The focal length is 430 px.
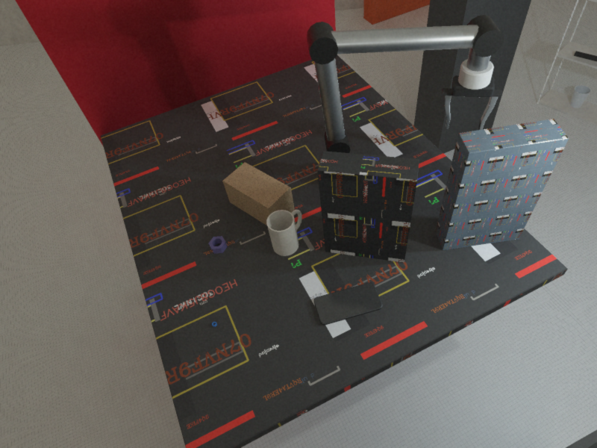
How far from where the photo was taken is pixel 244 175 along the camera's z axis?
44.75 inches

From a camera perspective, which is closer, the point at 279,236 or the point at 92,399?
the point at 279,236

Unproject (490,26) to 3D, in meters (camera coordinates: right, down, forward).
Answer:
(0.394, -0.405, 0.886)

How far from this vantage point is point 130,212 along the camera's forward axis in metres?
1.217

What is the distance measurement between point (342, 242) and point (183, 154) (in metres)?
0.625

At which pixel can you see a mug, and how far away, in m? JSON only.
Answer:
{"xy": [287, 237], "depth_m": 1.013}

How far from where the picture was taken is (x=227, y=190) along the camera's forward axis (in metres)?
1.153

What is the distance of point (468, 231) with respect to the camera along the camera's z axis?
3.214 feet

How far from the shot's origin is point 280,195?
1.078 meters

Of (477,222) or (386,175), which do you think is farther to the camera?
(477,222)

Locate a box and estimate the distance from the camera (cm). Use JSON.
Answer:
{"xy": [257, 193], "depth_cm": 109.1}

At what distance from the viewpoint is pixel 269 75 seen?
1.570 m

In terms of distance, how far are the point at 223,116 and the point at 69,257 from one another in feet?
4.081

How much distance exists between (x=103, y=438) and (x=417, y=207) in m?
1.404

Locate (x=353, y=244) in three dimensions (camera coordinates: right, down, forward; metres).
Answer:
(0.129, 0.048, 1.012)

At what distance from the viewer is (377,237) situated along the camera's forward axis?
967mm

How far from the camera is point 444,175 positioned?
1.178 m

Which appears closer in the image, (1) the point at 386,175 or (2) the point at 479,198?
(1) the point at 386,175

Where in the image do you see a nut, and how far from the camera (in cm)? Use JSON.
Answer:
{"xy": [216, 241], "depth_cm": 110.7}

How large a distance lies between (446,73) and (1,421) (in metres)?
2.338
